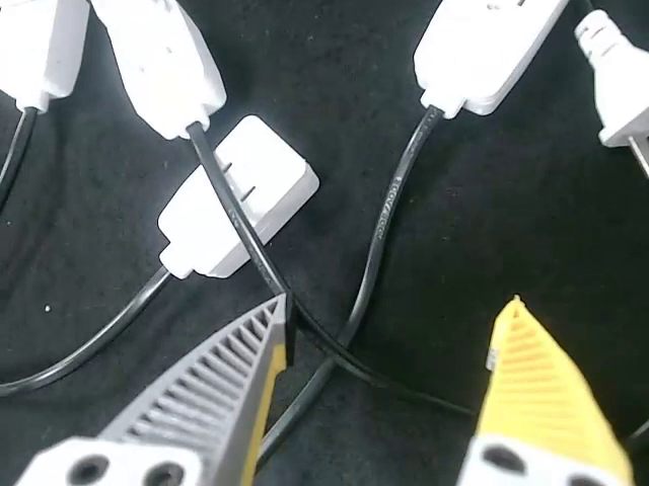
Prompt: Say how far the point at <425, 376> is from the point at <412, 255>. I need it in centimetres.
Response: Roughly 3.7 cm

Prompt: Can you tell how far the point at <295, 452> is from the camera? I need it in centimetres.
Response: Roughly 14.5 cm

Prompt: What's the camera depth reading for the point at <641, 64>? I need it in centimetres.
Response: Roughly 12.3 cm

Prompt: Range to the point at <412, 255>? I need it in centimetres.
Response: Roughly 14.7 cm

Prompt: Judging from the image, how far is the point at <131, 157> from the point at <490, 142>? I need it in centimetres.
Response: Roughly 13.4 cm

